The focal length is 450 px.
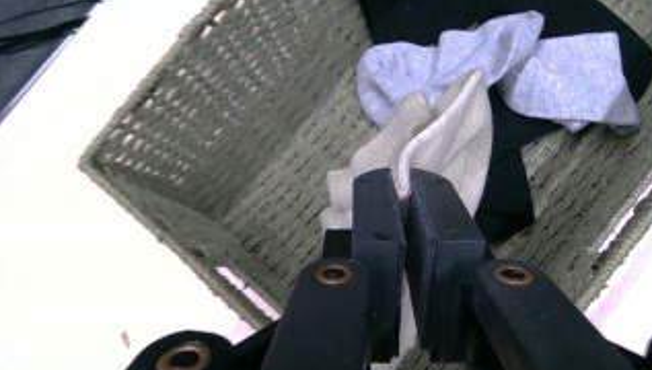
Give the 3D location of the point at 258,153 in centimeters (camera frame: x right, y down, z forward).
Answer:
(-5.4, -2.5, 36.9)

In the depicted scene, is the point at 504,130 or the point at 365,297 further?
the point at 504,130

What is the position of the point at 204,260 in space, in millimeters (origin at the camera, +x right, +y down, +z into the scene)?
(-67, 42, 256)

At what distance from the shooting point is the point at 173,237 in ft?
0.830

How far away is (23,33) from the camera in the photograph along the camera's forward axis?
127.6 centimetres

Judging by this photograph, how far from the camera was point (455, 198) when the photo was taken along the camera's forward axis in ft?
0.334

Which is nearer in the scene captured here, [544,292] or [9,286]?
[544,292]

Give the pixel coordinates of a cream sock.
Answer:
[447, 146]

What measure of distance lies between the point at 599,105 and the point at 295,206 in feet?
0.767

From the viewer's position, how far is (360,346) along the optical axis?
6.0 centimetres

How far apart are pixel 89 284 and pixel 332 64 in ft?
0.889

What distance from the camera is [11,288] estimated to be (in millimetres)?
399

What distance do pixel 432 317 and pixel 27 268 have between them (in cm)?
41.9

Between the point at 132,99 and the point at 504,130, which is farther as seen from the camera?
the point at 504,130

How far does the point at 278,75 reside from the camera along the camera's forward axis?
14.50 inches

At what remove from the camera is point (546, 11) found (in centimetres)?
33.5

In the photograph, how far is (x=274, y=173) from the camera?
36.4cm

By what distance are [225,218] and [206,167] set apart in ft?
0.145
